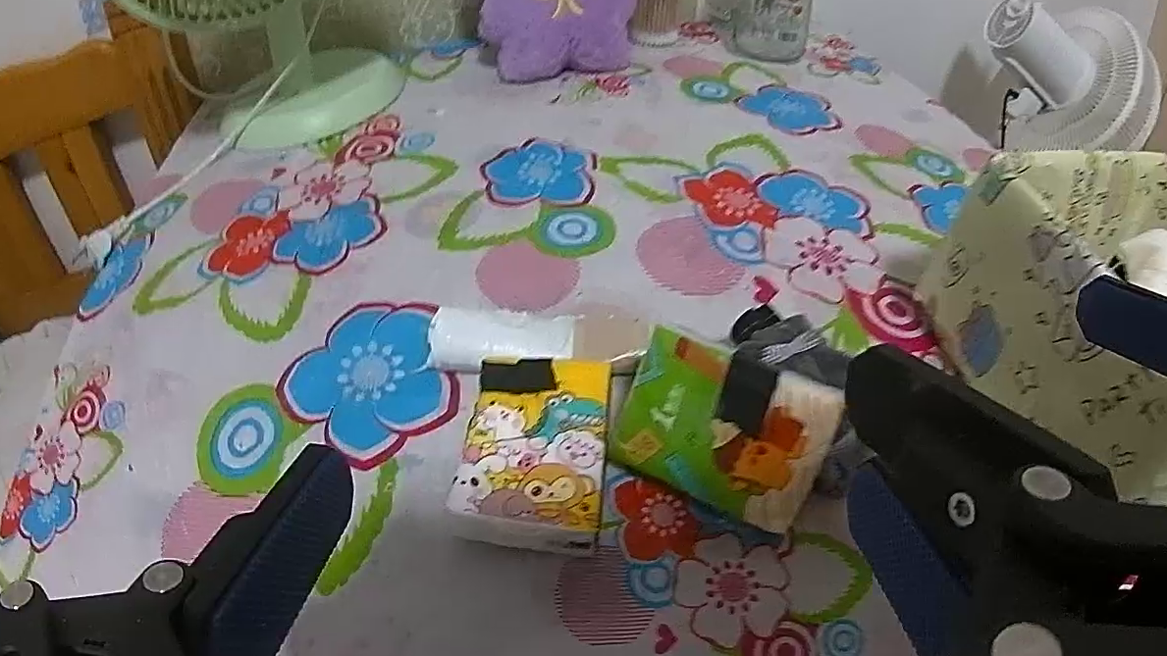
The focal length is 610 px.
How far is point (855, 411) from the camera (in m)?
0.097
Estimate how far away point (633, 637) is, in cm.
17.4
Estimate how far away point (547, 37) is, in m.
0.473
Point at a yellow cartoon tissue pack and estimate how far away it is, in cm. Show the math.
Location: (532, 457)
Opposite edges: (463, 447), (605, 460)
Size in pixels = √((605 − 463)² + (460 − 447)²) = 143 px
Physical size ≈ 4.9 cm
Depth = focal length × physical size / size in pixels = 610 × 4.9 / 143 = 20.9 cm
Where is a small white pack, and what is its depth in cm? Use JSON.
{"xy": [503, 334], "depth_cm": 25.6}
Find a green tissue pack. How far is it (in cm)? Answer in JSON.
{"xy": [718, 428], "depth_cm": 19.5}
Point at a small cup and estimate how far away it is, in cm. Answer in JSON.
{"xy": [660, 6], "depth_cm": 54.0}
